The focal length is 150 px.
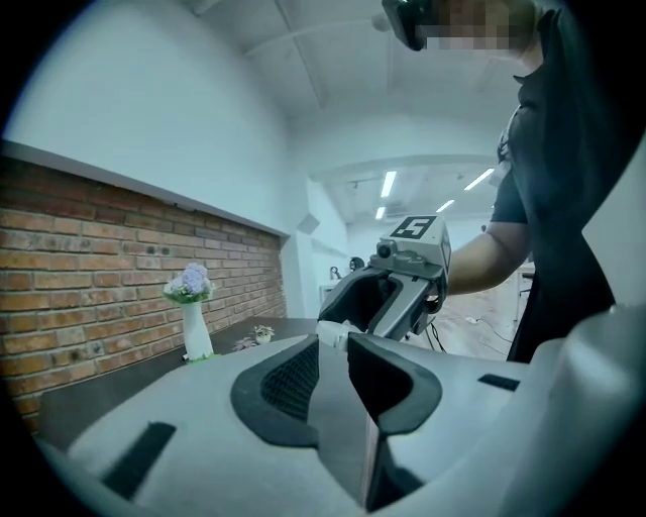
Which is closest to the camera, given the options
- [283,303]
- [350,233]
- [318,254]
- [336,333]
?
[336,333]

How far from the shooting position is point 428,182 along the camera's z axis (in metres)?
3.138

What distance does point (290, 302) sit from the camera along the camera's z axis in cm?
146.8

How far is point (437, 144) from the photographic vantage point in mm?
1260

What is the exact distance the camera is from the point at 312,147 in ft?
5.126

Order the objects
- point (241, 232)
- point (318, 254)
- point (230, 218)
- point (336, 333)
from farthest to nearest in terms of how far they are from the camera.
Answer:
point (318, 254)
point (241, 232)
point (230, 218)
point (336, 333)

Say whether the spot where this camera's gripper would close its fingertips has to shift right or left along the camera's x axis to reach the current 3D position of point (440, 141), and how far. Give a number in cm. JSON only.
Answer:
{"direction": "right", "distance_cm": 129.7}

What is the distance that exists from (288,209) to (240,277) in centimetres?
84.3

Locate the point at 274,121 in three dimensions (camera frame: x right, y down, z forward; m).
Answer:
(-0.558, -1.454, 1.236)

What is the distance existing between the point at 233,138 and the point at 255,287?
1.060m

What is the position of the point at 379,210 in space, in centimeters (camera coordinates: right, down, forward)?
(167.4, -157.3, 464.8)

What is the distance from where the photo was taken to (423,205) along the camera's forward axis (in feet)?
13.234

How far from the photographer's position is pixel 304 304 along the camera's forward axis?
146.4cm

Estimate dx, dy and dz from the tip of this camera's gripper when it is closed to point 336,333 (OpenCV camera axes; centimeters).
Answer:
(-0.1, 0.4, 0.0)

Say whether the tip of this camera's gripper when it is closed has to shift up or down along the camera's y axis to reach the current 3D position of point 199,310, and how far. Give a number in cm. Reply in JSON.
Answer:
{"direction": "down", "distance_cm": 11.5}

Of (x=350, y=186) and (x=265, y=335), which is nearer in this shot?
(x=265, y=335)

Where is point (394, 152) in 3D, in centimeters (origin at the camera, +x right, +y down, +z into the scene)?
(72.5, -115.2, 137.7)

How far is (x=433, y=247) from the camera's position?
148 millimetres

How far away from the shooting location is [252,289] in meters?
1.057

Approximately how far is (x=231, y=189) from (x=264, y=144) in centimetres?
67.8

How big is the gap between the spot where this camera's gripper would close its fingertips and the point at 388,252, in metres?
0.122

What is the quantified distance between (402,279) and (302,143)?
2.058m

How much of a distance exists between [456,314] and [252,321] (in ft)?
11.120

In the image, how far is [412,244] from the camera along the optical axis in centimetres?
16.8

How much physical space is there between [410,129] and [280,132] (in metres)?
1.485

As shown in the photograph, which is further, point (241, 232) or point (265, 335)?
point (241, 232)

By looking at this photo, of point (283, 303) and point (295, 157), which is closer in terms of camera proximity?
point (283, 303)
